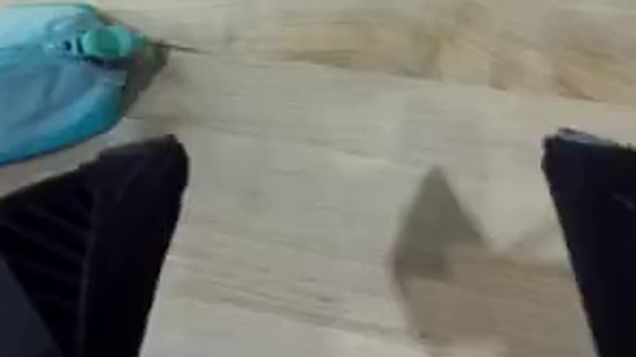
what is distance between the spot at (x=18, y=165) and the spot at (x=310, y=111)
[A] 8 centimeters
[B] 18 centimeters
B
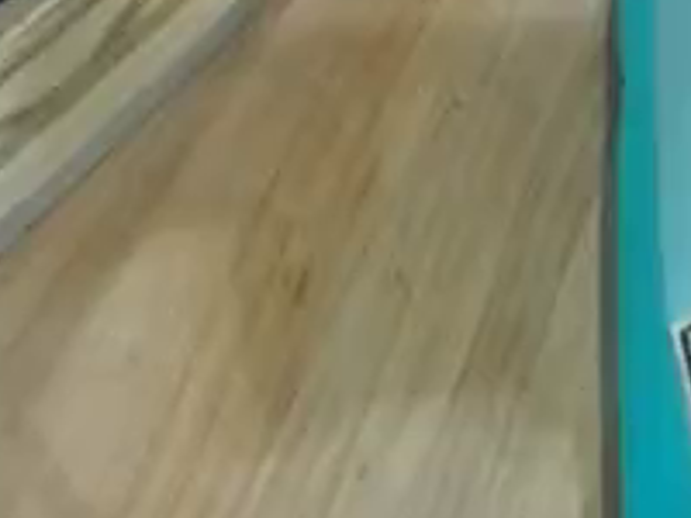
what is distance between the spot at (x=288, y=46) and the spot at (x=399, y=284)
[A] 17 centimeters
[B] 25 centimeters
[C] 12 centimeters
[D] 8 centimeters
D
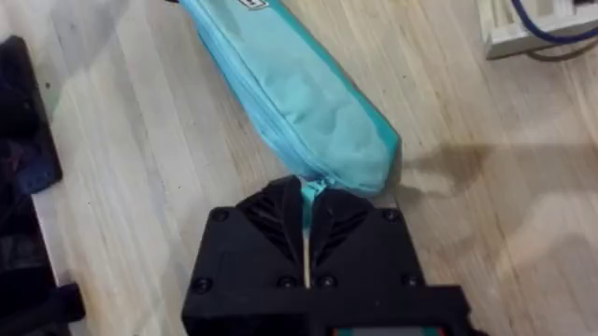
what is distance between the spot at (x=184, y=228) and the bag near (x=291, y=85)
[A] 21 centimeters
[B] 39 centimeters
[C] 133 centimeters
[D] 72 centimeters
A
